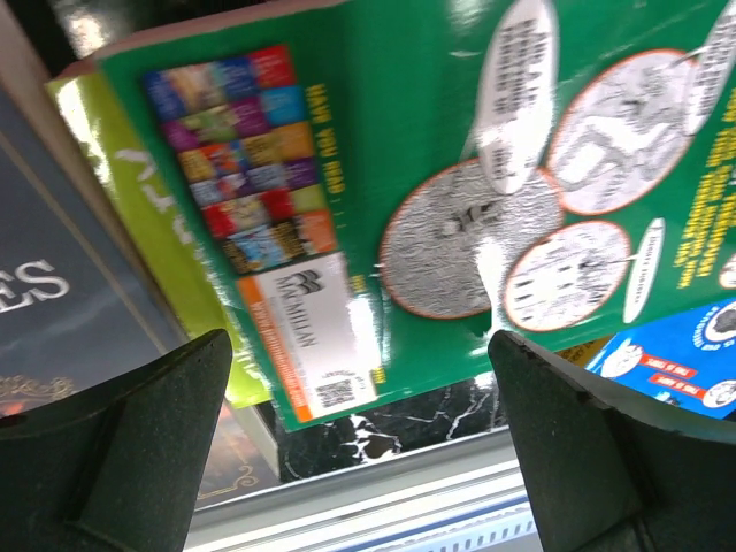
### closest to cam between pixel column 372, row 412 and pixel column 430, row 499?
pixel column 372, row 412

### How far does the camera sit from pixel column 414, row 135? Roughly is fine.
10cm

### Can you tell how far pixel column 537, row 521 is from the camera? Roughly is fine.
11cm

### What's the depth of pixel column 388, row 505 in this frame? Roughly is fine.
30cm

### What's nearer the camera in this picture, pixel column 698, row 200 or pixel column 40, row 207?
pixel column 40, row 207

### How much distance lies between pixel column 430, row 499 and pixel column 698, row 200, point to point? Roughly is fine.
26cm

